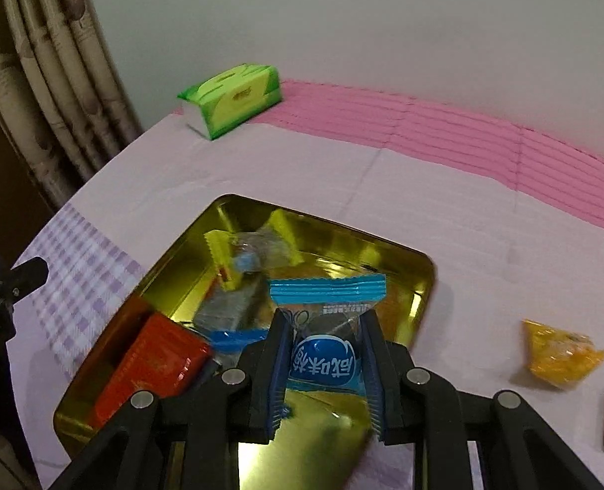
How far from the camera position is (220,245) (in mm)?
209

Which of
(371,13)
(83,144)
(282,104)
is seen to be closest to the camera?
(371,13)

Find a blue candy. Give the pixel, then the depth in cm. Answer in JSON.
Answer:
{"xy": [326, 335], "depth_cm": 10.1}

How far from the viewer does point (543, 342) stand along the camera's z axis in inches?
6.13

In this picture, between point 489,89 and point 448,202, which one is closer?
point 448,202

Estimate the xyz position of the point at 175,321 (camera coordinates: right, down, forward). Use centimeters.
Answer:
(-10.4, 6.2, 23.2)

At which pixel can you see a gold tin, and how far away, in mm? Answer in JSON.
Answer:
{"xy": [376, 250], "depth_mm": 198}

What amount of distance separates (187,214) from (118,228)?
0.102m

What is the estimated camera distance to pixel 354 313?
0.107 metres

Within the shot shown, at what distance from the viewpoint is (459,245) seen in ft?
0.772

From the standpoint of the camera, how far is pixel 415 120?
36.3 centimetres

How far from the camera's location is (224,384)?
7.6cm

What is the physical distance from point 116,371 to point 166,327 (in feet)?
0.176

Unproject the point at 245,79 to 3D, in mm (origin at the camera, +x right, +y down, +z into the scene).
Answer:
(-87, -240, 399)

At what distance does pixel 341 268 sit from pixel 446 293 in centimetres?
8.3

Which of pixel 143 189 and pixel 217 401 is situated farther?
pixel 143 189

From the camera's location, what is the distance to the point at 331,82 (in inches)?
18.30

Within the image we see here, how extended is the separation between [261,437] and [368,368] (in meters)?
0.040

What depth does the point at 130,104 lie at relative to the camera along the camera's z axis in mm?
910
